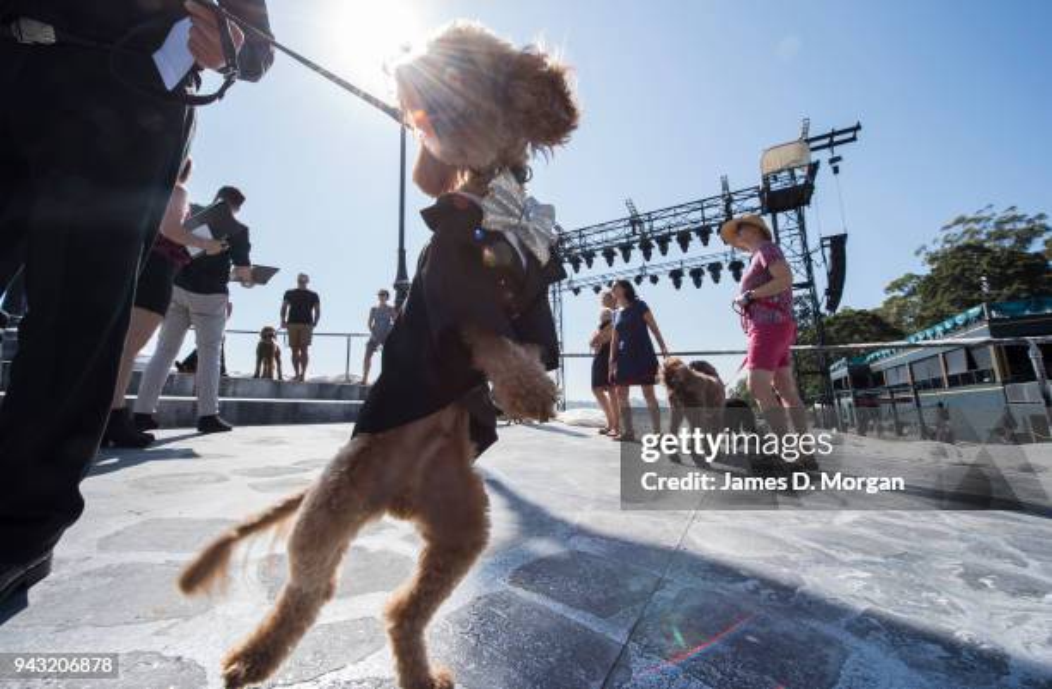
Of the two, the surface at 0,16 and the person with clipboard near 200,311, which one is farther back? person with clipboard near 200,311
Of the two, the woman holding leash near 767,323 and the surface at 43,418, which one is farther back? woman holding leash near 767,323
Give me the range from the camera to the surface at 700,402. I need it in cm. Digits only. 489.5
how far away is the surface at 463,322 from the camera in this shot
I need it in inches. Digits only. 60.5
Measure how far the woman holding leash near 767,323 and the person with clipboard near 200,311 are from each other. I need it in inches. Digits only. 162.1
